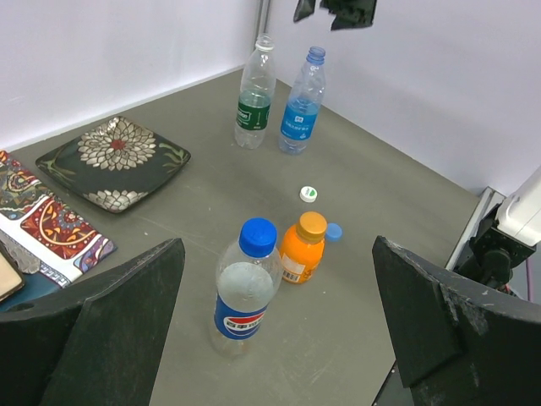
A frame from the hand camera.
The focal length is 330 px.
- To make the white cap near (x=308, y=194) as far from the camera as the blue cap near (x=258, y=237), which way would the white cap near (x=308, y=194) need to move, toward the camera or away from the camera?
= toward the camera
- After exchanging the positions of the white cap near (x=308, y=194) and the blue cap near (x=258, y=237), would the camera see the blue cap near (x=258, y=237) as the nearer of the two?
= no
